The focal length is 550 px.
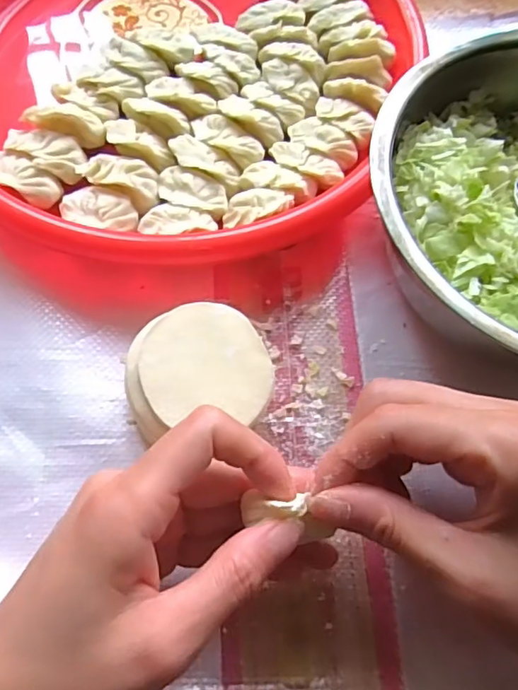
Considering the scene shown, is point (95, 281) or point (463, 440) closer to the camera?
point (463, 440)

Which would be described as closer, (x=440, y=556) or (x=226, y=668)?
(x=440, y=556)

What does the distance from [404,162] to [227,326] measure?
0.120 metres

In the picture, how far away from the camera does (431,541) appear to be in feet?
0.604

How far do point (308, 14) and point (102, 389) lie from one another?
27.7cm

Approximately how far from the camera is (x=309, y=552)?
219 millimetres

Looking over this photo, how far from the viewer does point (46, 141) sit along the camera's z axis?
0.965 ft

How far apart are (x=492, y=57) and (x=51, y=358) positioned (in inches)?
10.64

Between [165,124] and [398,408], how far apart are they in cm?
21.7

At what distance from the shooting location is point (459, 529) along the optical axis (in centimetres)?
18.4

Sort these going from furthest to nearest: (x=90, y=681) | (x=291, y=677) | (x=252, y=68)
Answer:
(x=252, y=68) > (x=291, y=677) > (x=90, y=681)

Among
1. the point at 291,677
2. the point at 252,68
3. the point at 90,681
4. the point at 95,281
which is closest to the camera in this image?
the point at 90,681

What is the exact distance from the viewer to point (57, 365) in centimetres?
27.2

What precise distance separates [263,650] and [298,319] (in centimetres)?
15.4

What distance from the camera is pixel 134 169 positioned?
0.950 ft

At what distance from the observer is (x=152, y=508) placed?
0.174 m

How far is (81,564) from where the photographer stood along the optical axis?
0.167 m

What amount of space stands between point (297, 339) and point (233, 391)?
0.060 metres

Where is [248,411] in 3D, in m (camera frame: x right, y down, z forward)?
(-0.005, 0.029, 0.236)

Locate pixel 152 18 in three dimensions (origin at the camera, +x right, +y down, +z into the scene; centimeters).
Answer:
(-7.2, -22.2, 37.1)

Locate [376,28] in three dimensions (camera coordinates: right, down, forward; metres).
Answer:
(0.073, -0.197, 0.340)

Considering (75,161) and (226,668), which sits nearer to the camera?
(226,668)

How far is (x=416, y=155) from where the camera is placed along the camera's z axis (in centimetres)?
27.1
